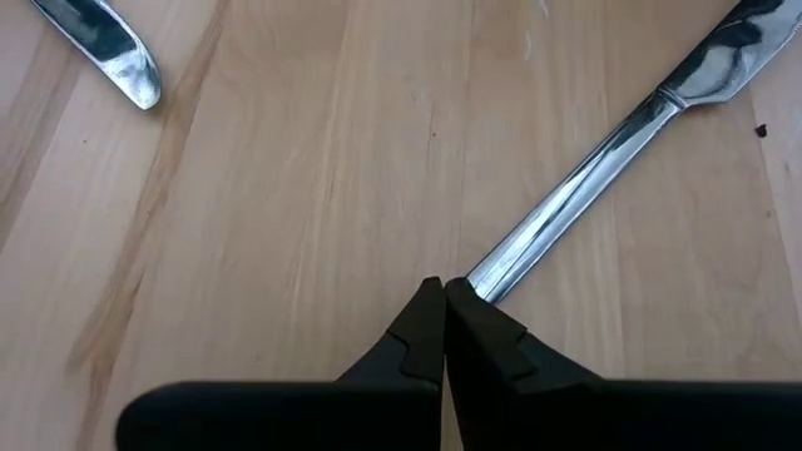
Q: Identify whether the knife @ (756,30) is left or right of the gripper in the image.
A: right
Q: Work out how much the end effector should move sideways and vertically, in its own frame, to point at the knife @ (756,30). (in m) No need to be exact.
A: right: 0.10, up: 0.07
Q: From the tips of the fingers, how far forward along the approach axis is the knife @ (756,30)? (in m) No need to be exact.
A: 0.04
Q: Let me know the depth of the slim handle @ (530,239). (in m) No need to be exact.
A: 0.11
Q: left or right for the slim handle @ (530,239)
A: right
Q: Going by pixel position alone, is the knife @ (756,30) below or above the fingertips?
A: above
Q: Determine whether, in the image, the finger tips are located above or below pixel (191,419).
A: above
